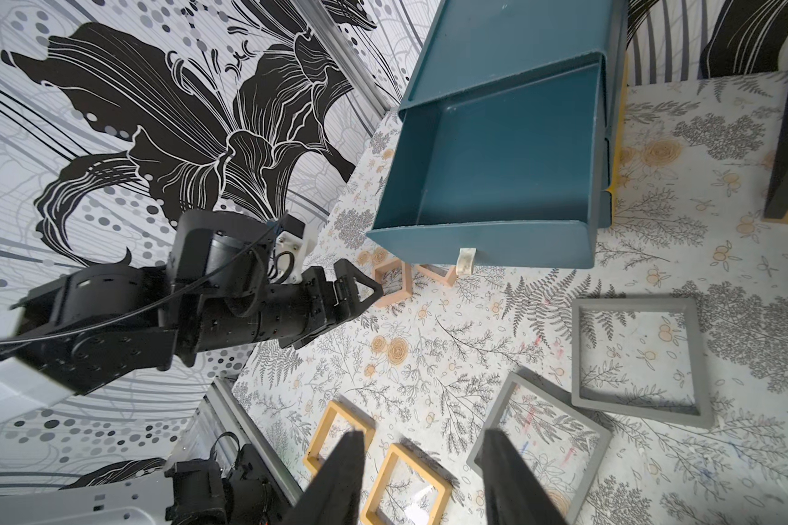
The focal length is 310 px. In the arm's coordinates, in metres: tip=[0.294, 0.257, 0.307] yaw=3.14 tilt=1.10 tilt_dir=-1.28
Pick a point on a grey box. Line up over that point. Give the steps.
Grey box: at (625, 304)
Spot straight below the gripper: (566, 469)
Gap right in the image ≈ 0.095 m
Gap up in the image ≈ 0.141 m
Image right, in the arm's axes = (cos(yaw), sin(yaw)) = (cos(3.14), sin(3.14)) = (-1.000, 0.002)
Image up, in the arm's axes = (-sin(yaw), cos(yaw)) = (-0.002, -1.000)
Move = gap right × image right + gap up × image up = 0.095 × (-1.000, 0.002) + 0.141 × (-0.002, -1.000) = (-0.095, -0.141) m
Goal = tip + move = (0.294, 0.257) + (-0.095, -0.141) = (0.199, 0.116) m
Distance to move = √((-0.095)² + (-0.141)²) = 0.170 m
Already lined up (within 0.02 m)? 0.170 ≥ 0.02, so no
